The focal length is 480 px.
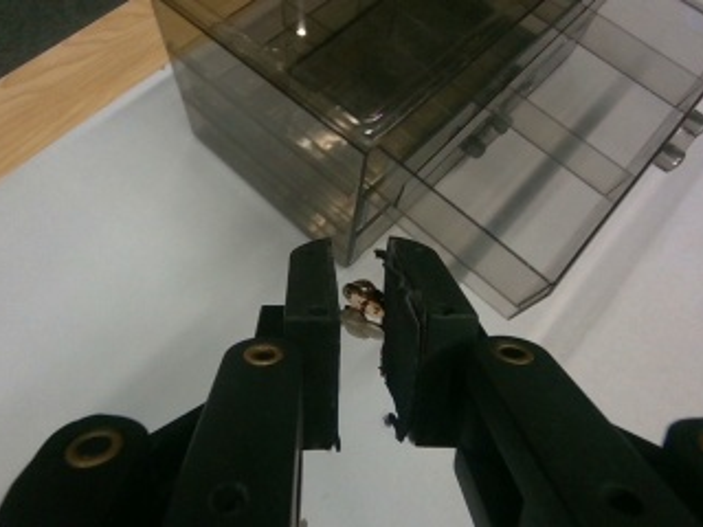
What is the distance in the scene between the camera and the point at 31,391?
0.226m

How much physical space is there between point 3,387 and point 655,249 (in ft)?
1.198

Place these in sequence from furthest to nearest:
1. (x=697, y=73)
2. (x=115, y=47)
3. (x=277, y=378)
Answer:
(x=115, y=47)
(x=697, y=73)
(x=277, y=378)

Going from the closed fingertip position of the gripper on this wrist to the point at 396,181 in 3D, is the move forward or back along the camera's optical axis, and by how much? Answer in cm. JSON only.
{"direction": "forward", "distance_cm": 7.5}

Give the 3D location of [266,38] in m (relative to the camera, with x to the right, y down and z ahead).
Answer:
(-0.036, -0.095, 0.199)

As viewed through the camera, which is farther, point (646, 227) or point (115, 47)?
point (115, 47)

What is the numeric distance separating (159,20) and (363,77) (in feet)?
0.353

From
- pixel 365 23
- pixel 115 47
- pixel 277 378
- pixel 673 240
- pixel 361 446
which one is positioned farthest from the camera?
pixel 115 47

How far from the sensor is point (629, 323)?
27.0cm

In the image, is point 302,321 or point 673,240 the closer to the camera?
point 302,321

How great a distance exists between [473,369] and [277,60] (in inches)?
6.26

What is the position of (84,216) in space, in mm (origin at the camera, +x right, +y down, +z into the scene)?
(-157, -28, 268)

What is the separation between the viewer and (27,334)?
237 mm

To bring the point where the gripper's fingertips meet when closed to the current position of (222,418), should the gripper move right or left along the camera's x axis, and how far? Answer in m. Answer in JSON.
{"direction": "left", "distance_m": 0.017}

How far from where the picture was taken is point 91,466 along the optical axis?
53mm

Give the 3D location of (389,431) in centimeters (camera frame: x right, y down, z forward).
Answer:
(1.8, 8.2, 23.5)

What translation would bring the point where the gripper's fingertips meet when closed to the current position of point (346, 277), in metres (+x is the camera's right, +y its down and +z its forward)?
(-0.004, 0.000, 0.152)

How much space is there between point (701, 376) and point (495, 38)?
0.204 meters

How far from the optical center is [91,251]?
25.9 cm

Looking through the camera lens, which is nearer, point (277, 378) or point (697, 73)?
point (277, 378)

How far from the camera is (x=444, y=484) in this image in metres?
0.227

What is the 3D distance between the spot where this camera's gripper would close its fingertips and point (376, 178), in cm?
9.1

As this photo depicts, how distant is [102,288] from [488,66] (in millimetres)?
226

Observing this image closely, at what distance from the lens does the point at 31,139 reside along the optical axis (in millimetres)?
311

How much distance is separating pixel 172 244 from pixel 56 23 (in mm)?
1319

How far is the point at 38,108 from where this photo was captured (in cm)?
32.2

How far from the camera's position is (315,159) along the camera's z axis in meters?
0.207
